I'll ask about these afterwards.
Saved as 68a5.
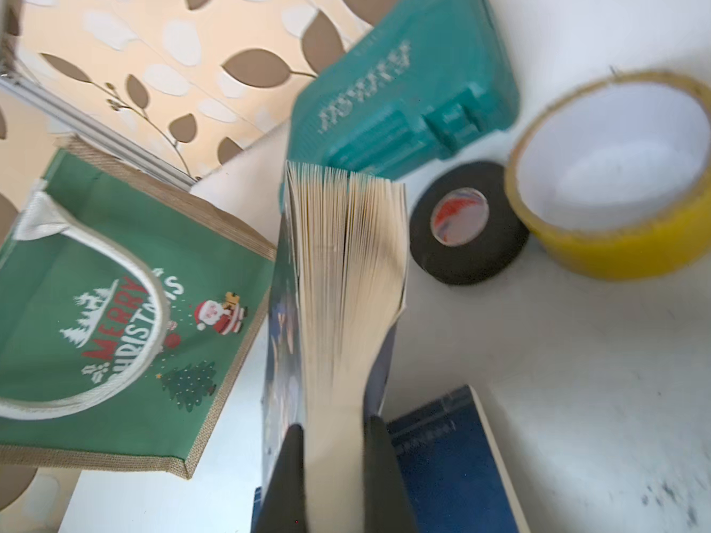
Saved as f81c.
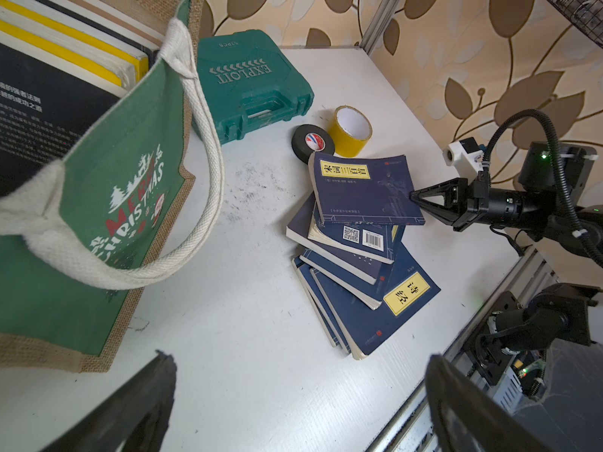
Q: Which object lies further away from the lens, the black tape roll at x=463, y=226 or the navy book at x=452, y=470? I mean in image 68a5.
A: black tape roll
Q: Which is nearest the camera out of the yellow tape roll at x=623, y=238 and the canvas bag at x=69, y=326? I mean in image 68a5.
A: yellow tape roll
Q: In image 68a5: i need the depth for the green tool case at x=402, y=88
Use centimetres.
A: 30.7
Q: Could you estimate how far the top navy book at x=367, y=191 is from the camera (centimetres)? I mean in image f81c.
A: 42.7
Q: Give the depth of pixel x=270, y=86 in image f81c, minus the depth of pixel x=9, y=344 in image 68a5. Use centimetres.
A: 19.5
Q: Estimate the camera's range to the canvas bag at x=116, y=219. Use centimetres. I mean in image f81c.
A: 17.5
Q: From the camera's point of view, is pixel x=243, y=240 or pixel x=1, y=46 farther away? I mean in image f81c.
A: pixel x=243, y=240
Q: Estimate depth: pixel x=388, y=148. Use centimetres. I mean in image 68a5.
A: 31.4
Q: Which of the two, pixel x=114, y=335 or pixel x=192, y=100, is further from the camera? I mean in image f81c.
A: pixel x=114, y=335
